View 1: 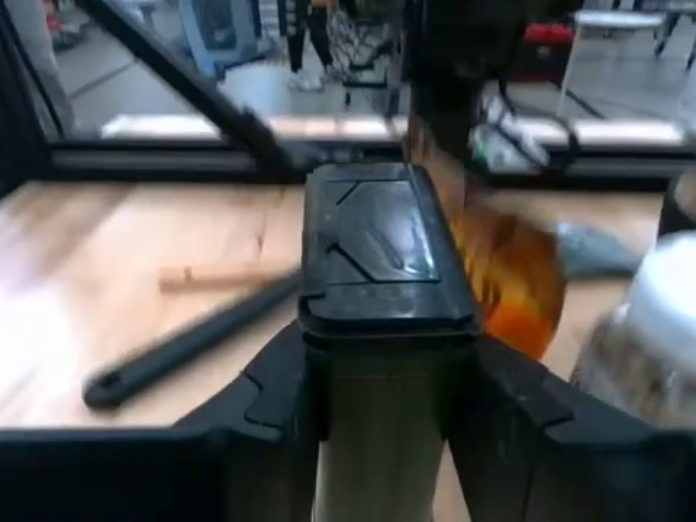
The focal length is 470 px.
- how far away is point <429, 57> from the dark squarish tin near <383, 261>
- About 29.2 centimetres
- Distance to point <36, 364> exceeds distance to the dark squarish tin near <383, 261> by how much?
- About 13.9 centimetres
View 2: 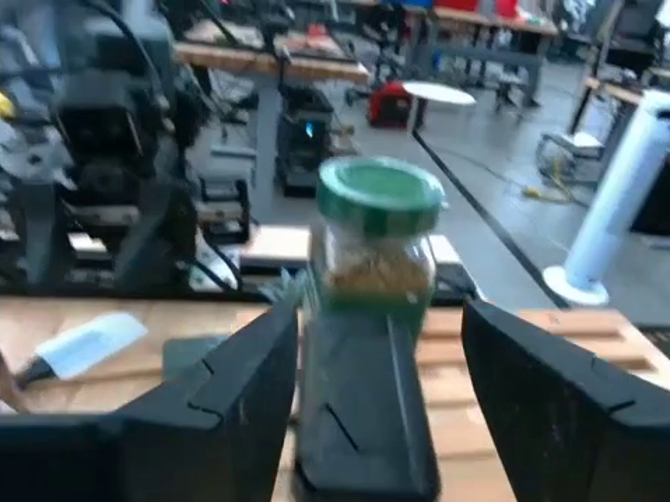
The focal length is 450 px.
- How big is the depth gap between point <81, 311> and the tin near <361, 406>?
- About 37.6 centimetres
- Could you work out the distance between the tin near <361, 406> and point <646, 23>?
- About 412.7 centimetres
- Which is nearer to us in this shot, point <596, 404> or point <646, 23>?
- Point <596, 404>
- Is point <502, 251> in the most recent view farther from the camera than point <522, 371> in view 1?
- Yes
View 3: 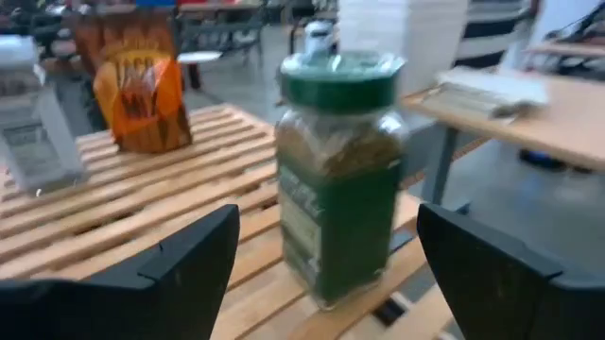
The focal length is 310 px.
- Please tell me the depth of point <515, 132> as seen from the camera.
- About 75.0 centimetres
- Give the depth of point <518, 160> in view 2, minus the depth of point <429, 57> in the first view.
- 337.5 centimetres
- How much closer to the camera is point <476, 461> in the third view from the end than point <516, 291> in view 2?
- 198.2 centimetres
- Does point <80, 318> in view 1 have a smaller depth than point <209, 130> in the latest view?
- Yes
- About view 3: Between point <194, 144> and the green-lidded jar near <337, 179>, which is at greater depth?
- Point <194, 144>
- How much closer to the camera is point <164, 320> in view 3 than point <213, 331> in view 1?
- 17.6 centimetres
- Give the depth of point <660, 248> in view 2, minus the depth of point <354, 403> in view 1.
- 255.0 centimetres
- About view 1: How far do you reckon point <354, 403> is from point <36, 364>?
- About 21.5 centimetres
